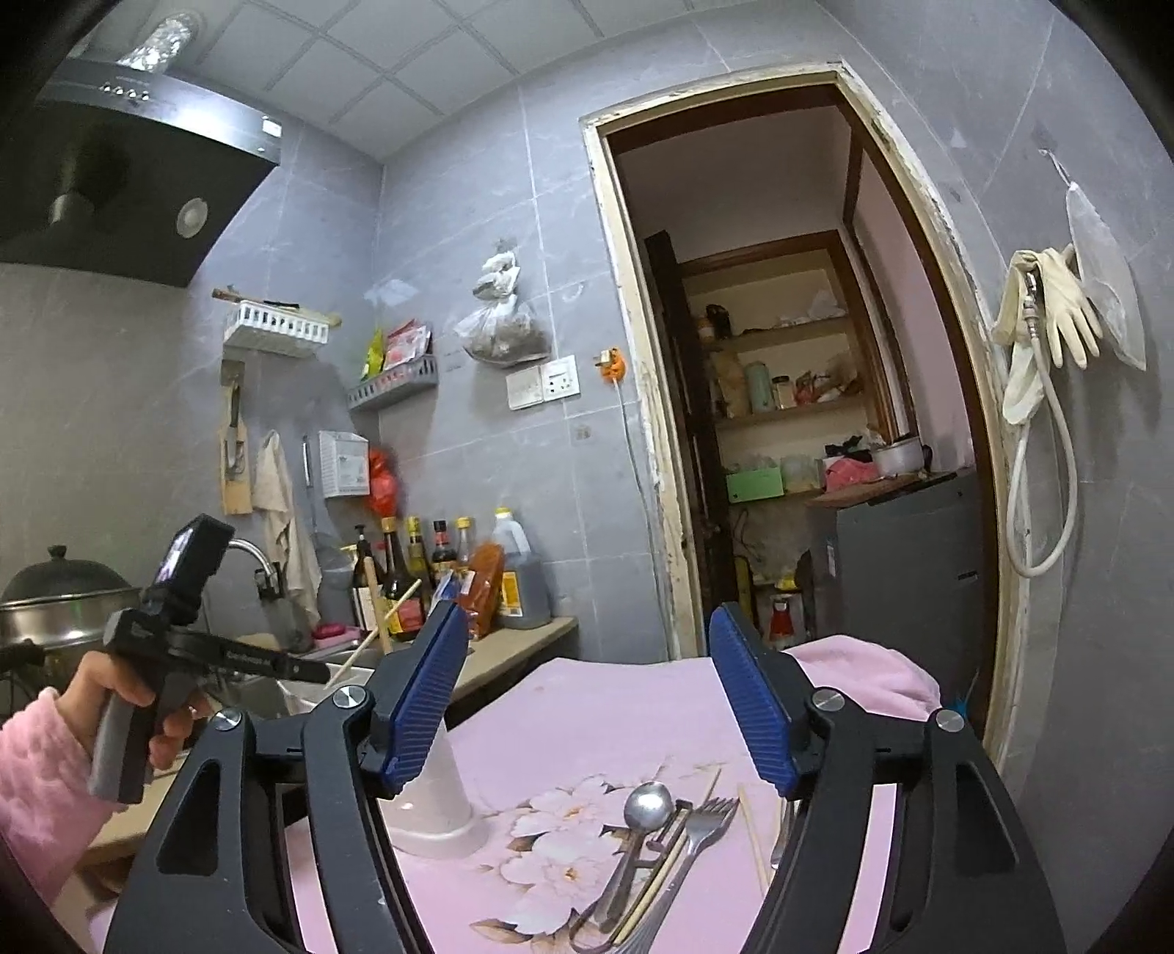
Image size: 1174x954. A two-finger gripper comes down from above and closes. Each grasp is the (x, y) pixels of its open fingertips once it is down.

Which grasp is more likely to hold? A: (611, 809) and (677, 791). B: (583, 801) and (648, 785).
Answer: A

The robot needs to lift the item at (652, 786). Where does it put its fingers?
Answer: [[598, 810], [694, 795]]

